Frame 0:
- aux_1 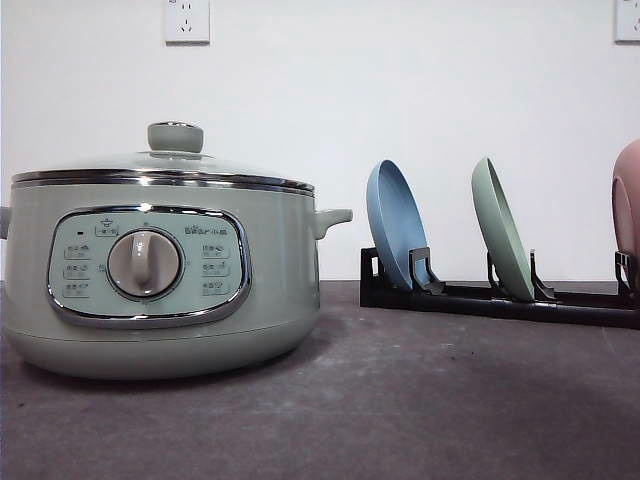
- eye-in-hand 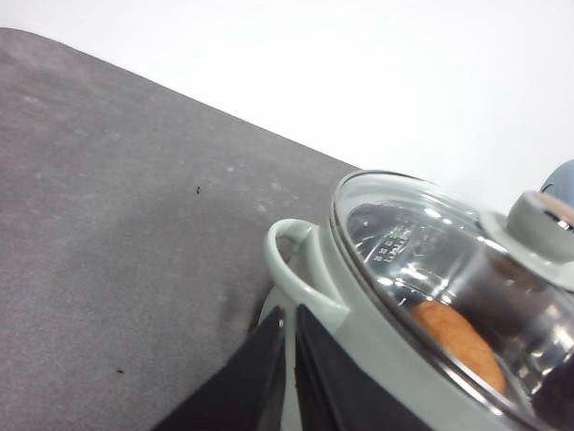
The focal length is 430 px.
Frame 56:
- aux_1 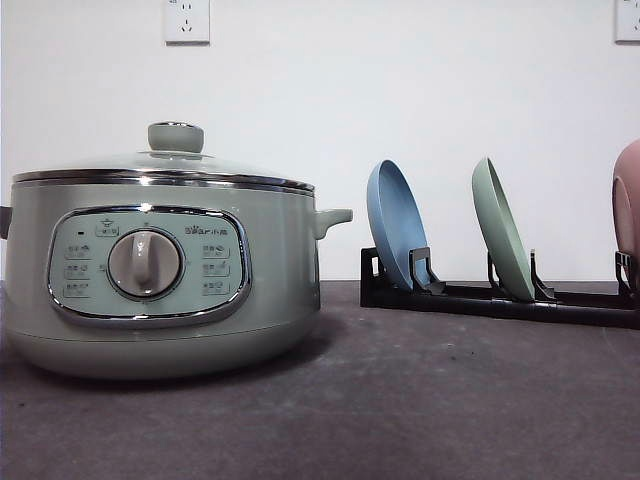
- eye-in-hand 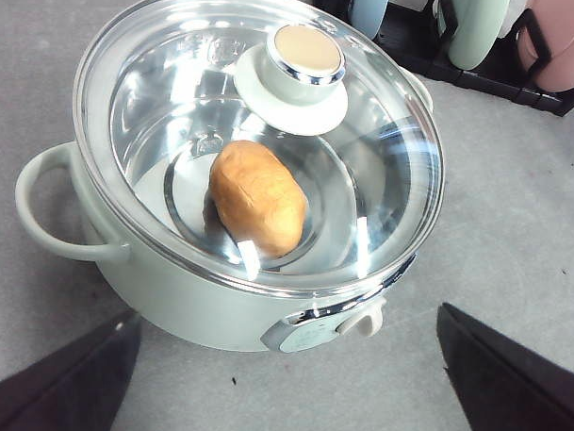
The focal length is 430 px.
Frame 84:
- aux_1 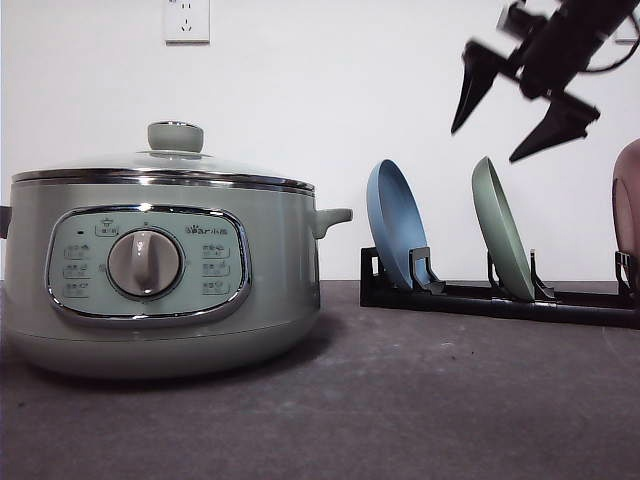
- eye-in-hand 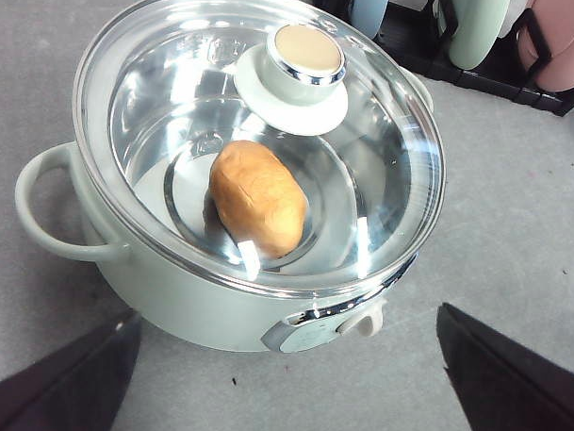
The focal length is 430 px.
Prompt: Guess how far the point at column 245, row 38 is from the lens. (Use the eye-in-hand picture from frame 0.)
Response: About 26.4 inches

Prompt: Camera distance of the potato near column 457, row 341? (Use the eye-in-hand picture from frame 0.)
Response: About 10.5 inches

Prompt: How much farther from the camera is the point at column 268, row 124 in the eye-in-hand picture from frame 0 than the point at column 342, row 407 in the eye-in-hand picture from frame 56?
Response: 15.9 inches

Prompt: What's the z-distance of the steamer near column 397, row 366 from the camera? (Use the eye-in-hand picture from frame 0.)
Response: About 7.6 inches

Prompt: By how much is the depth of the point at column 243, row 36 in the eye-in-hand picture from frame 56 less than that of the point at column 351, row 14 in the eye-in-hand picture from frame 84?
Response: 6.9 inches

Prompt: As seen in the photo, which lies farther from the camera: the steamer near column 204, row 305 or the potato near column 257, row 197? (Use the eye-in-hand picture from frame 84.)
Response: The potato

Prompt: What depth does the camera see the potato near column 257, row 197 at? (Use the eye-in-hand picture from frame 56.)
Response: About 11.5 inches

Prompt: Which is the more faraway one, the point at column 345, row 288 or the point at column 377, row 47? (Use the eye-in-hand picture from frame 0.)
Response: The point at column 377, row 47

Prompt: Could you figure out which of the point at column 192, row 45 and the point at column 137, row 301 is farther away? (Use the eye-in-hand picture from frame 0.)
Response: The point at column 192, row 45

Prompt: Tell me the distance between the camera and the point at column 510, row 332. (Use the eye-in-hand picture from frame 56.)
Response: About 16.7 inches

